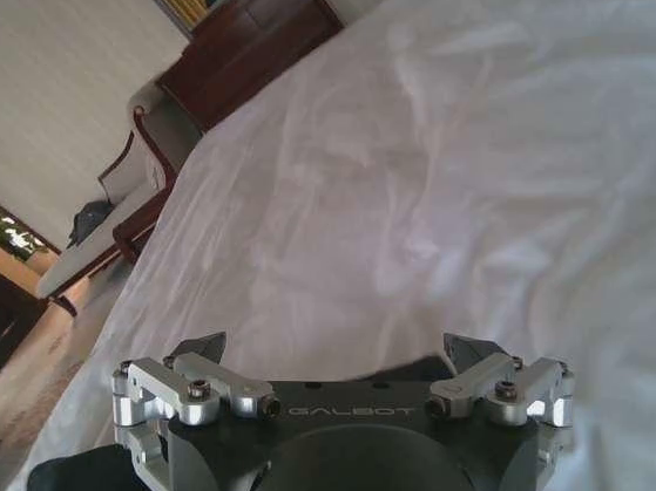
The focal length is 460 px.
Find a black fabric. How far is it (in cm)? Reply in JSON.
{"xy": [93, 215], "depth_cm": 367.3}
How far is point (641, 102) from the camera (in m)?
0.374
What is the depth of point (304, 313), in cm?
48.6
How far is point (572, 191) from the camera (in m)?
0.360
